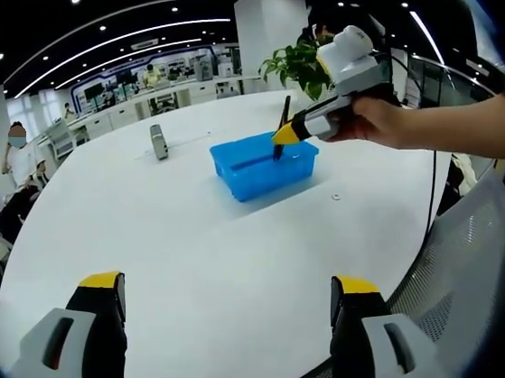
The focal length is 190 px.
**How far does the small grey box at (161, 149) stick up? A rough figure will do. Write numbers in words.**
three inches

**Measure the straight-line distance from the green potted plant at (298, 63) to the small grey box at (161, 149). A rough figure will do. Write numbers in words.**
twenty-three inches

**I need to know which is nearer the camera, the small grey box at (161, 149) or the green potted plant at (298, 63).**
the small grey box

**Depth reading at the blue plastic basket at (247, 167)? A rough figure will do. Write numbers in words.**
fifteen inches

